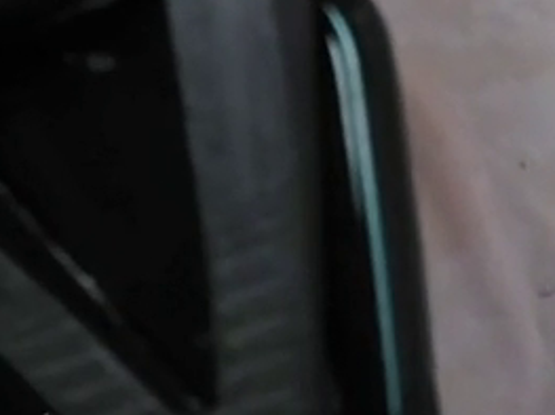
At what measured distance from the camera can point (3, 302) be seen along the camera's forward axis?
0.356 ft

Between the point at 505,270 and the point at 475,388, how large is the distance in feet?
0.108

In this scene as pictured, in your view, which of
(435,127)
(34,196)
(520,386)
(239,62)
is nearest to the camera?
(239,62)

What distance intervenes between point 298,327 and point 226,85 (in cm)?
2.4

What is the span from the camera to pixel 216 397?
4.26 inches

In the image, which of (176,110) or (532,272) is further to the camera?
(532,272)

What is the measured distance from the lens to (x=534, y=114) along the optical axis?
0.301m

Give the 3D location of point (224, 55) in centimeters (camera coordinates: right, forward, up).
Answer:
(-0.5, 9.6, 1.4)

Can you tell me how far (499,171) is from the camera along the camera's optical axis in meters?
0.292

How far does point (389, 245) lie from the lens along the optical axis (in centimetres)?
10.9

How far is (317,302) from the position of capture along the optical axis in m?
0.105

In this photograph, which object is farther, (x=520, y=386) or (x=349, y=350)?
(x=520, y=386)

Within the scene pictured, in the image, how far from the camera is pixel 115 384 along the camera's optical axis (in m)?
0.109

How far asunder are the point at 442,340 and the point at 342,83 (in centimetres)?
17.2

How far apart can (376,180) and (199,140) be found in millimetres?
20

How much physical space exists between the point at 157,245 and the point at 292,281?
0.020m

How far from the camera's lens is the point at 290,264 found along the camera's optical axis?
103 mm

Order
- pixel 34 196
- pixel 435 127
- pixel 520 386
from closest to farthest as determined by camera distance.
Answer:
pixel 34 196 → pixel 520 386 → pixel 435 127

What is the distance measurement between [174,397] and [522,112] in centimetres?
21.1

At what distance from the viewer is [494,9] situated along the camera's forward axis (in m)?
0.315

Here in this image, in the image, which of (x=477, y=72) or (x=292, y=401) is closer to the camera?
(x=292, y=401)

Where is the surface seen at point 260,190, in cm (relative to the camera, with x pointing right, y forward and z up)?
(-0.2, 10.1, 0.2)

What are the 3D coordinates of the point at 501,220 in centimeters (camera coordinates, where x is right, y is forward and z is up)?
(5.9, 28.6, -0.3)
